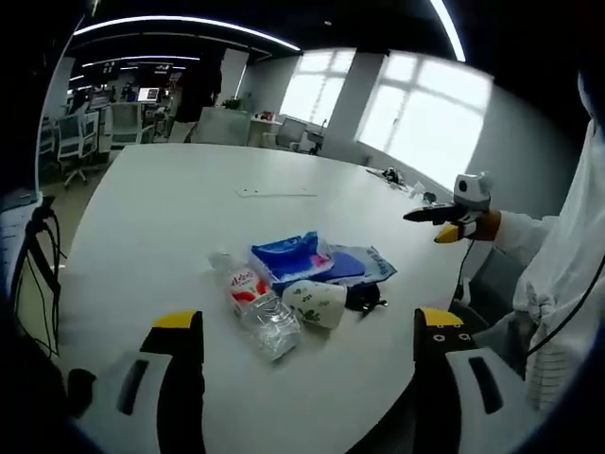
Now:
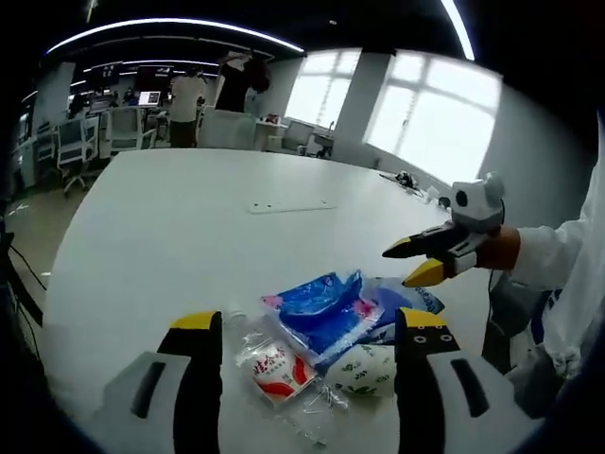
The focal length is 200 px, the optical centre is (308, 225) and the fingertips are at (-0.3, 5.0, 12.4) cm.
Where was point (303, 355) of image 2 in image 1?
[267, 279]
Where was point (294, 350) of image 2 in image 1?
[261, 276]
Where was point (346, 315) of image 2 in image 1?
[304, 262]
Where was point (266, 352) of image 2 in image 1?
[240, 272]
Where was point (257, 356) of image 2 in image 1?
[234, 274]
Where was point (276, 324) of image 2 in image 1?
[251, 262]
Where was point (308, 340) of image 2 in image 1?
[272, 271]
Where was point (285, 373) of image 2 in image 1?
[251, 286]
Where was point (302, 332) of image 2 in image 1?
[269, 267]
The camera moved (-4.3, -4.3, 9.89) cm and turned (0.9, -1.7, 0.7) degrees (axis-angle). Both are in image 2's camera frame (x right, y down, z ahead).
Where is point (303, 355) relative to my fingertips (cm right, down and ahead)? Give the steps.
Same point in image 1: (267, 279)
Lens distortion: too large to triangulate
Depth ≈ 14.9 cm
Right of the camera ≈ -0.4 cm
Down from the camera ≈ 11.4 cm
Offset = (right, down, depth) - fingertips = (-0.4, 11.4, 14.9) - (-0.3, 5.0, 12.4) = (-0.1, 6.4, 2.5) cm
Would the fingertips close on that exact spot? no
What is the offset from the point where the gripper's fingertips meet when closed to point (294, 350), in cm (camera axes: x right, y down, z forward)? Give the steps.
Same point in image 1: (261, 276)
Lens distortion: too large to triangulate
Depth ≈ 15.4 cm
Right of the camera ≈ -1.3 cm
Down from the camera ≈ 11.2 cm
Offset = (right, down, depth) - fingertips = (-1.3, 11.2, 15.4) - (-0.3, 5.0, 12.4) = (-1.0, 6.2, 3.0) cm
Would the fingertips close on that exact spot? no
